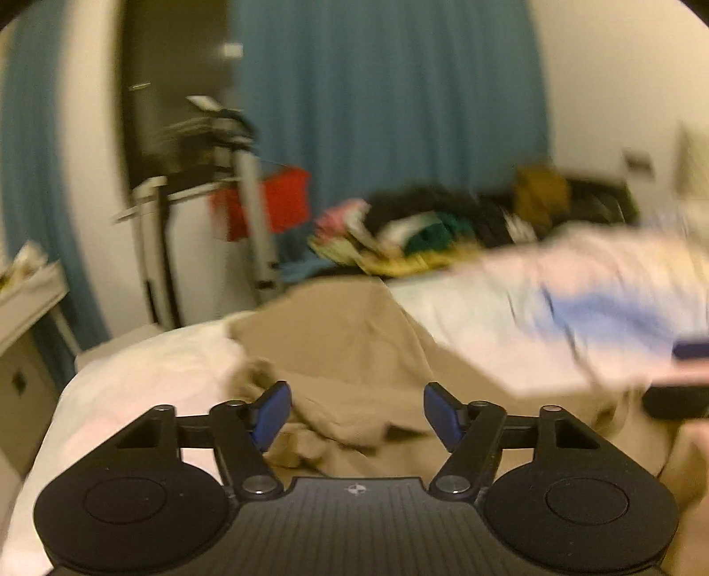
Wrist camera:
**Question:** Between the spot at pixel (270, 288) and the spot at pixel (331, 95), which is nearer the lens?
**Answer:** the spot at pixel (270, 288)

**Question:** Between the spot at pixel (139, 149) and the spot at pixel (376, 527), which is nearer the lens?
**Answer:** the spot at pixel (376, 527)

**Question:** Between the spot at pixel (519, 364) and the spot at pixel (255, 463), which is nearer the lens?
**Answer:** the spot at pixel (255, 463)

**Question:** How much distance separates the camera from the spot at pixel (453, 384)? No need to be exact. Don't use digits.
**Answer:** thirty centimetres

